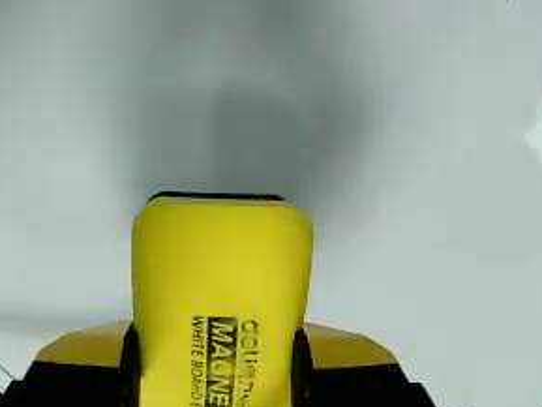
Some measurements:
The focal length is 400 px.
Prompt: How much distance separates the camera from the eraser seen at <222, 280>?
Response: 0.098 m

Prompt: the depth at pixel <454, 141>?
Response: 0.172 m

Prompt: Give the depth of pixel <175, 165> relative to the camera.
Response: 0.157 m

